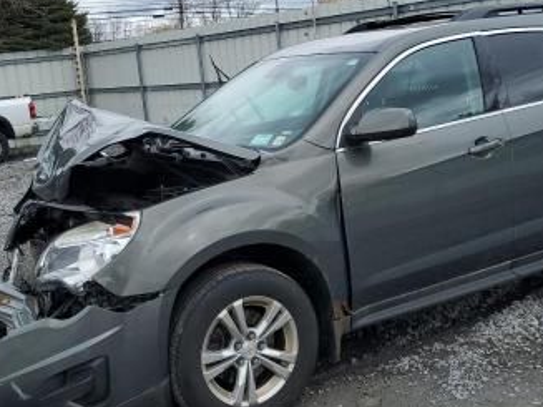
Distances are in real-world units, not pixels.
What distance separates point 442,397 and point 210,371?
117 centimetres

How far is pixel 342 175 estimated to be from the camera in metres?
4.13

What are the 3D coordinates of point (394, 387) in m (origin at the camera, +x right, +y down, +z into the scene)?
(0.61, 0.92, 4.26)

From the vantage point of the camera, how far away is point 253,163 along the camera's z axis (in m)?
3.99

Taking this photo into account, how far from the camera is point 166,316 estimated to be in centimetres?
363

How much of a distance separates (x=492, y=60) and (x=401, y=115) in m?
1.04

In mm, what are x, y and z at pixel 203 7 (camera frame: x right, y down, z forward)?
(-4121, -11857, 52376)

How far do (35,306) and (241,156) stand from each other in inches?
45.8

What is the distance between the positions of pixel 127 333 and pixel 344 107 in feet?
5.22

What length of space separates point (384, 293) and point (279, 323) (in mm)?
647

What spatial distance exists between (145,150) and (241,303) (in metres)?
0.79

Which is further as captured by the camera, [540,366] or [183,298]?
[540,366]

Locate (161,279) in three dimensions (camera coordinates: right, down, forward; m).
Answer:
(-0.46, 0.32, 3.59)

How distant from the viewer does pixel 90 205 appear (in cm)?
390

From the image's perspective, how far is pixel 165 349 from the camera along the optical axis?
3.65 meters

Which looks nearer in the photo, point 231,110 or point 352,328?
point 352,328

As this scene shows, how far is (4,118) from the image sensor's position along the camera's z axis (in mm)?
17567

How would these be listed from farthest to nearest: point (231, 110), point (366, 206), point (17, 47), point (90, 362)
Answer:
point (17, 47), point (231, 110), point (366, 206), point (90, 362)

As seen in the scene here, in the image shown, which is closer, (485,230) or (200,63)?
(485,230)

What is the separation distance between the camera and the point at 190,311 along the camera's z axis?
12.0ft

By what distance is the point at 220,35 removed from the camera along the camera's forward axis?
17.2 meters

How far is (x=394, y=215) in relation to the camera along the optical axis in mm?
4247

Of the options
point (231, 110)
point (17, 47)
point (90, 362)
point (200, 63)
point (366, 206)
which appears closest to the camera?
point (90, 362)
